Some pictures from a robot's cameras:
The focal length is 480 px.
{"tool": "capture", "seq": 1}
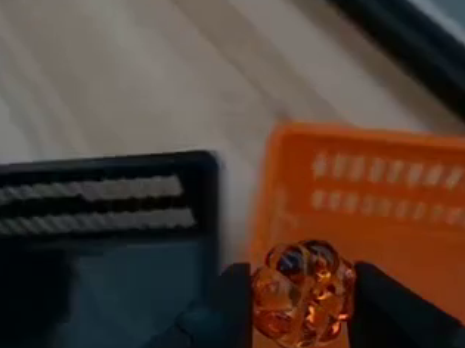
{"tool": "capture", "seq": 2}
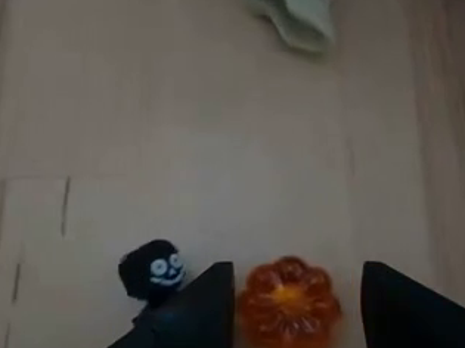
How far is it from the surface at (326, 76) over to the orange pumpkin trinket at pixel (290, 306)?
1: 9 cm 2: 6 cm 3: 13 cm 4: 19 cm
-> 2
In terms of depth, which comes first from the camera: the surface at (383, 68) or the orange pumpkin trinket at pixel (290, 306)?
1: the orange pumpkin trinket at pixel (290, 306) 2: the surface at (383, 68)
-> 1
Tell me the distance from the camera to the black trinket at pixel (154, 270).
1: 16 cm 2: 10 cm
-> 2
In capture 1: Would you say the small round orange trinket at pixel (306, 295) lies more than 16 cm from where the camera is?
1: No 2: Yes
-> 1
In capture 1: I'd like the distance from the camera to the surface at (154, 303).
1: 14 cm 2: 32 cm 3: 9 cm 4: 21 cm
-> 4
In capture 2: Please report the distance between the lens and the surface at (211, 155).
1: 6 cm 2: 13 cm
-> 2
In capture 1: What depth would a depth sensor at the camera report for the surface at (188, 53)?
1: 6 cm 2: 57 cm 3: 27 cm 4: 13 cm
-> 3
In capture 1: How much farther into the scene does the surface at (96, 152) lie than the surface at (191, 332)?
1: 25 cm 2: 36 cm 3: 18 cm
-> 3
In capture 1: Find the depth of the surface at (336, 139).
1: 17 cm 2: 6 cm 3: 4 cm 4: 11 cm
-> 1
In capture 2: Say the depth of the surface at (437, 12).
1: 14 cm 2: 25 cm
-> 1
